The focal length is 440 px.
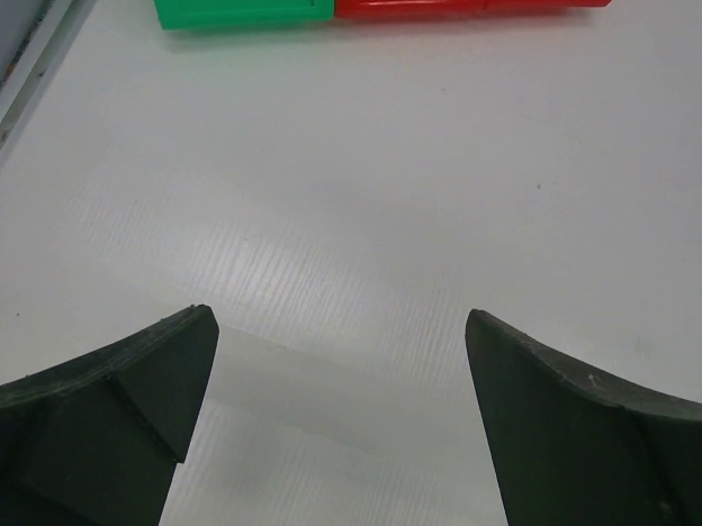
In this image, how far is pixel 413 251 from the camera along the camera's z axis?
13.24 inches

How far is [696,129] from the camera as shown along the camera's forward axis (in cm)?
40.2

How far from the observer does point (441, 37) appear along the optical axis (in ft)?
1.198

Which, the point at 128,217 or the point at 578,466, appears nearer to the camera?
the point at 578,466

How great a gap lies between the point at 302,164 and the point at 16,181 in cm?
19.2

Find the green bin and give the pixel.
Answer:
(241, 9)

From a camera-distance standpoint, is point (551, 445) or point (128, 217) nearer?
point (551, 445)

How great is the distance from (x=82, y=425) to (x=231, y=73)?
30.6 centimetres

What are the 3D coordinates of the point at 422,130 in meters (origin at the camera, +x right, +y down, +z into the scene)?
(0.055, -0.105, 0.351)

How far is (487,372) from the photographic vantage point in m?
0.123

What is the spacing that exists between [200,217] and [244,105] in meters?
0.090

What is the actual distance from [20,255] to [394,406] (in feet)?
0.901

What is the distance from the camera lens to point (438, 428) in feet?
1.063

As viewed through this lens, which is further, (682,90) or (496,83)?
(682,90)

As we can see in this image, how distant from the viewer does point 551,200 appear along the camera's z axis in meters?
0.364

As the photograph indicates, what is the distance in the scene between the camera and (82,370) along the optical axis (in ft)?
0.290

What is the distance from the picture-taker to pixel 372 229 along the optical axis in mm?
333

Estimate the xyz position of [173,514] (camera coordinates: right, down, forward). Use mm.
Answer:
(-116, 164, 285)
